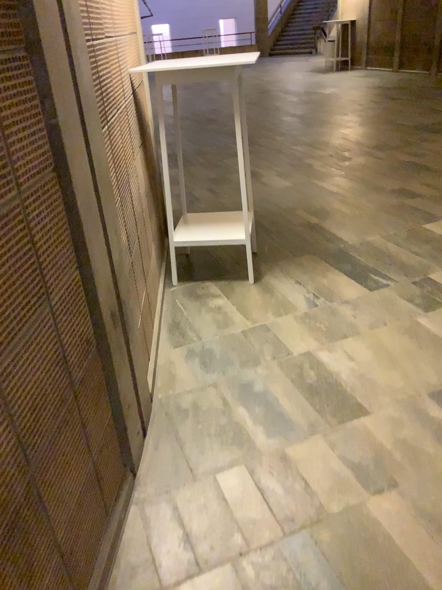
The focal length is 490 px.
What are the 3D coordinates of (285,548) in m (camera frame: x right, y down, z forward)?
(0.19, 0.75, 1.41)

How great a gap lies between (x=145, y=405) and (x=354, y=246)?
1.86 m

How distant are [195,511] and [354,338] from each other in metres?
1.14

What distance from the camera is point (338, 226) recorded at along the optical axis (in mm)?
3537

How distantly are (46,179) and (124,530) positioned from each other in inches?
41.4

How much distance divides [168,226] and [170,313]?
509mm

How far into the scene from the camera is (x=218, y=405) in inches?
77.4

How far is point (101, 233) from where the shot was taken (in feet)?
4.90

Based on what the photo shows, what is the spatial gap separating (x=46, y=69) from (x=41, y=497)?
37.4 inches

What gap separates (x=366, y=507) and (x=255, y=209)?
2751mm

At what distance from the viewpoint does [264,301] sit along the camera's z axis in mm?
2652

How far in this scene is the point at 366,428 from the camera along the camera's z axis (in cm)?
179

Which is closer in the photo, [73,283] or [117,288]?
[73,283]

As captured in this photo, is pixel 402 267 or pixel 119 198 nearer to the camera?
pixel 119 198

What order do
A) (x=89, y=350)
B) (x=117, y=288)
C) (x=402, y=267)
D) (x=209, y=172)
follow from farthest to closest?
(x=209, y=172)
(x=402, y=267)
(x=117, y=288)
(x=89, y=350)

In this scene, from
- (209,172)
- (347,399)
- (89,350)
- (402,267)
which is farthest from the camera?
(209,172)

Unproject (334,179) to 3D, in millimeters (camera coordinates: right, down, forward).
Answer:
(1034, -987, 4434)

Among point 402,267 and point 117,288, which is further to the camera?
point 402,267

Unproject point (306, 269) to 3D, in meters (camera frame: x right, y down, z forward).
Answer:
(0.52, -0.11, 2.96)

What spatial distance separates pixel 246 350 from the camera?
2283 mm

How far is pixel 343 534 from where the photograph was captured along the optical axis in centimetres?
144

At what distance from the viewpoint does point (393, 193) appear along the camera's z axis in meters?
4.01

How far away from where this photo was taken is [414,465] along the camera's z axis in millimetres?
1637
